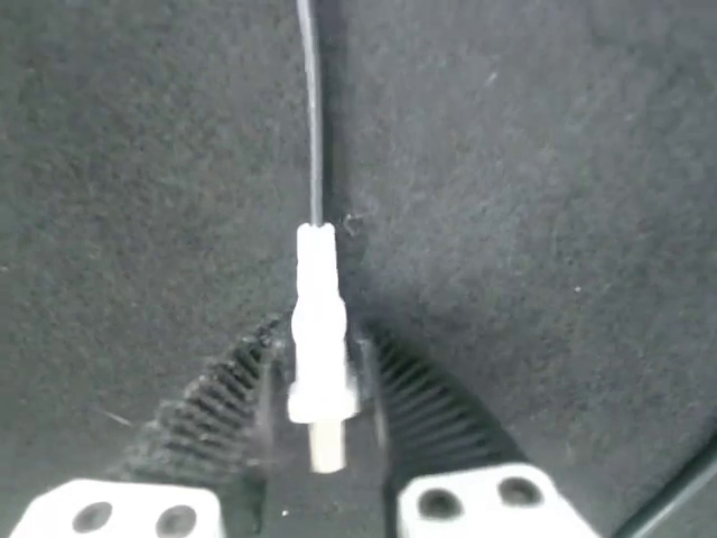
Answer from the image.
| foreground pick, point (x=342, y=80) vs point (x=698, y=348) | Point (x=342, y=80) |
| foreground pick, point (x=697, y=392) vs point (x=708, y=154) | Point (x=708, y=154) |
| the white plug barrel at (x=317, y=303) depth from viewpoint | 102 mm |
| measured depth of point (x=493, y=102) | 101 mm |
